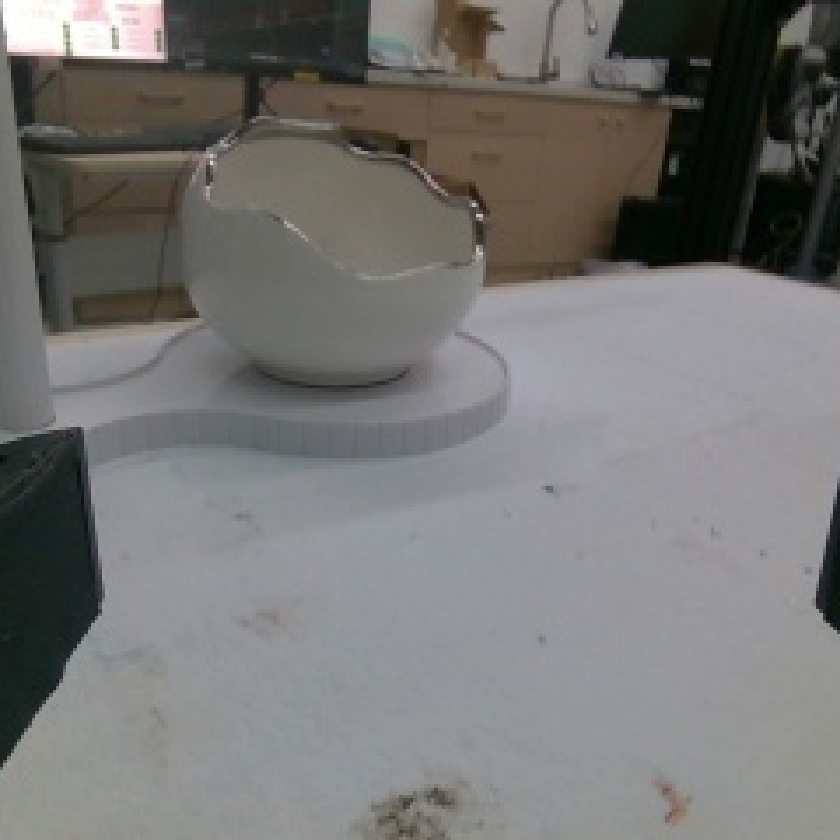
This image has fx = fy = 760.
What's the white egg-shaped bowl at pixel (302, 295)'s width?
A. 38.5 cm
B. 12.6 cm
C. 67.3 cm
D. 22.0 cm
B
